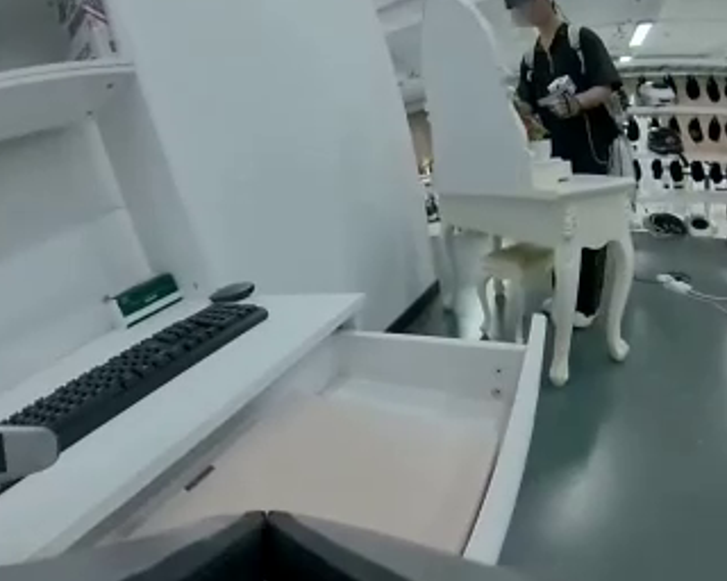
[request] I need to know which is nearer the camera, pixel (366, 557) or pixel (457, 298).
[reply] pixel (366, 557)
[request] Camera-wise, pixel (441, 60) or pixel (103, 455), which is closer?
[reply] pixel (103, 455)
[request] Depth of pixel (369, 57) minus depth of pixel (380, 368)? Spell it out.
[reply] one hundred twenty-eight centimetres
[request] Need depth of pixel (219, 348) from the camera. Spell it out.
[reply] forty-three centimetres
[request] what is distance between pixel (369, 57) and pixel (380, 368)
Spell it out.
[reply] one hundred ninety centimetres
